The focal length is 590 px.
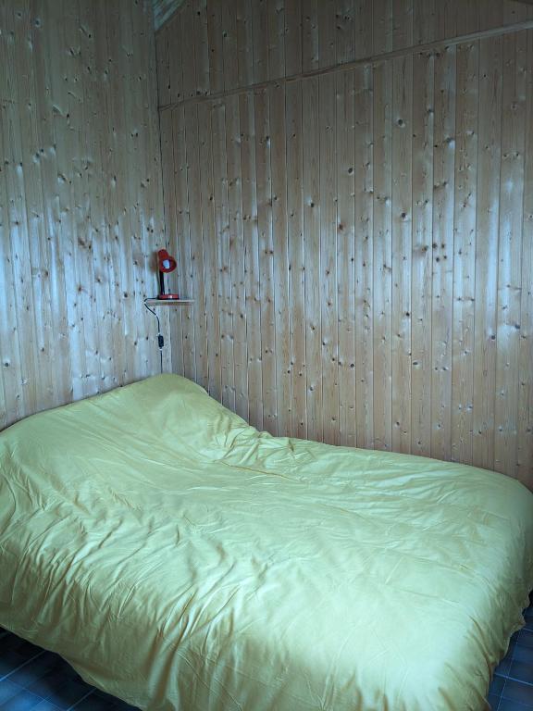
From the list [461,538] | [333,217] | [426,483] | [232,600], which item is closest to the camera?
[232,600]

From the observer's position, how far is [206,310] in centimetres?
357

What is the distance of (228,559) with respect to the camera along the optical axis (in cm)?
191

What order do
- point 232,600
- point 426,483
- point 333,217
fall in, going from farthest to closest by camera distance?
1. point 333,217
2. point 426,483
3. point 232,600

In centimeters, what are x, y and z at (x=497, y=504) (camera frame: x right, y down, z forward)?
(89, 58, 228)

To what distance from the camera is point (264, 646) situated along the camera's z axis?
5.04 ft

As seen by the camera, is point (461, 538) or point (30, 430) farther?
point (30, 430)

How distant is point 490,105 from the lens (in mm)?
2645

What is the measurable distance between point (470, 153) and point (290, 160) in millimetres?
957

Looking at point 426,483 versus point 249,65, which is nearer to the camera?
point 426,483

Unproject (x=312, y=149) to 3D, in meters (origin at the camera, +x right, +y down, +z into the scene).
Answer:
(0.24, -1.09, 3.12)

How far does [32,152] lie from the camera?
285cm

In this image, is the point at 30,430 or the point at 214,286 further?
the point at 214,286

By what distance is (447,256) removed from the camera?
9.25 feet

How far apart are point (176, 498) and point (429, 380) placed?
4.51 ft

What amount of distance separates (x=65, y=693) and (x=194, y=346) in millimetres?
2033

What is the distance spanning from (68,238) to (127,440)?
1089mm

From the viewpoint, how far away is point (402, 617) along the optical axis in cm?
155

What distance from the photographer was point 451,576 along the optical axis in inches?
68.9

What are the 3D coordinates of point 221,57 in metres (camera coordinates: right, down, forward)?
(-0.26, -1.69, 3.35)

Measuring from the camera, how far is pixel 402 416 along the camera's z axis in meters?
3.04

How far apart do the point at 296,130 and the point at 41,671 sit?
276 cm

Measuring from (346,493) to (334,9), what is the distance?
2388 mm
